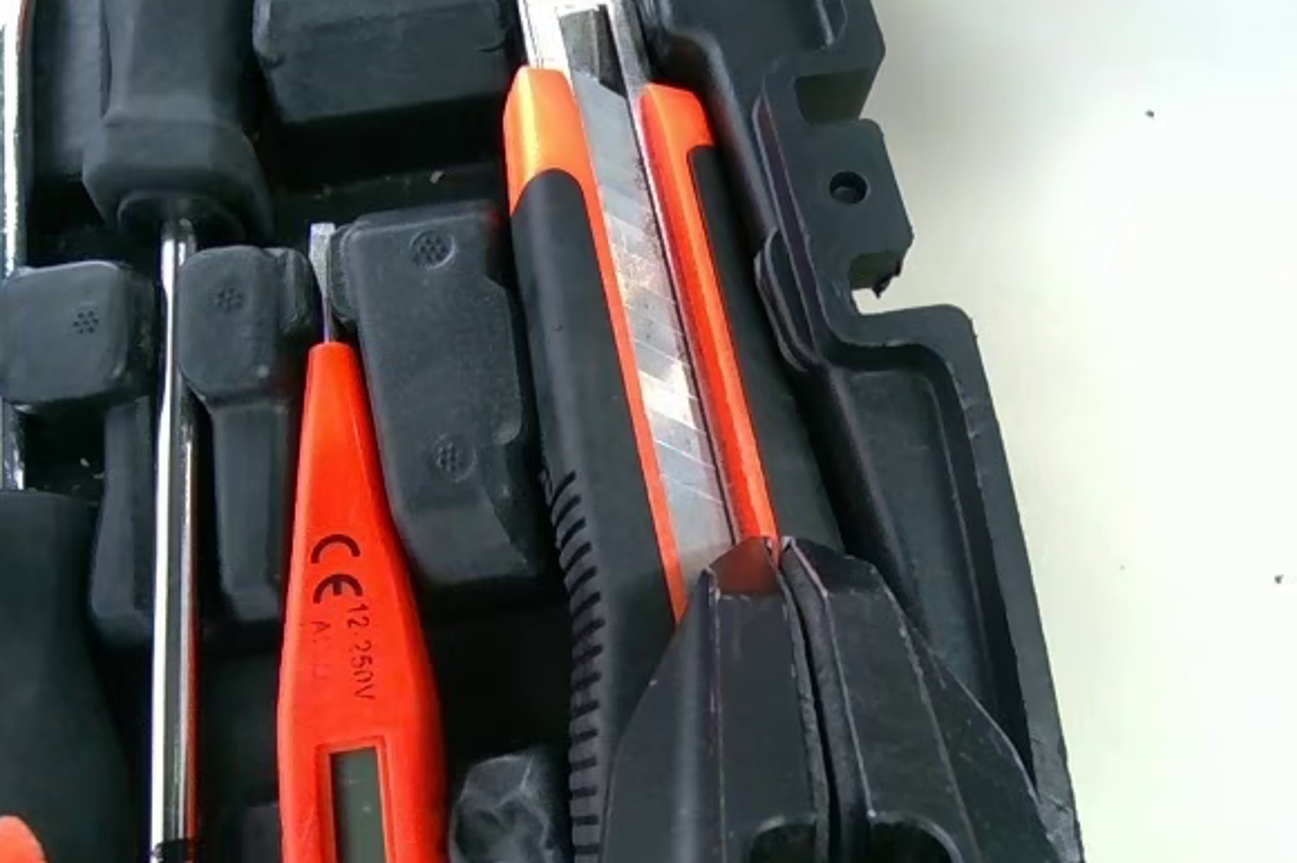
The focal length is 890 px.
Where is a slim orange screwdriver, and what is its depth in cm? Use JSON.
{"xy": [361, 750], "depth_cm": 9.8}
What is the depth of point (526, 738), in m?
0.108
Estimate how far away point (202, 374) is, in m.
0.108
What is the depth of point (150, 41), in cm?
11.8
